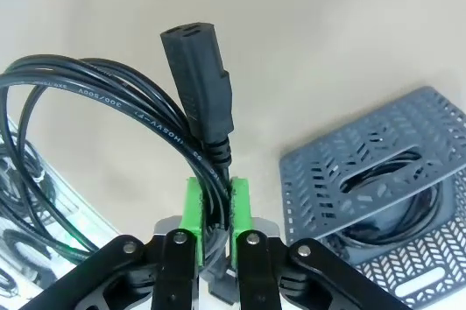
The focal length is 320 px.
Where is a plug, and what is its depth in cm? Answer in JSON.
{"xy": [197, 86], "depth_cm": 10.9}
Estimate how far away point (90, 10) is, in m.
0.252
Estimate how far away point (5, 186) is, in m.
0.341
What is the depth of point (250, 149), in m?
0.348
